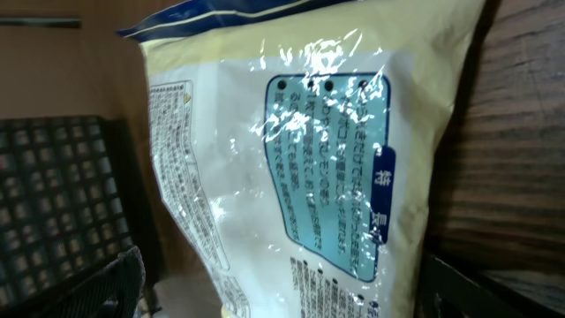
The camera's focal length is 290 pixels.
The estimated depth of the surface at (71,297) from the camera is 0.064 metres.
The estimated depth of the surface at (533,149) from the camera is 0.065 metres.
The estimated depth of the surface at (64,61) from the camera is 0.803 metres.
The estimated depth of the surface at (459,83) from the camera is 0.074 metres.
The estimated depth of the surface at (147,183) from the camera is 0.452 metres.
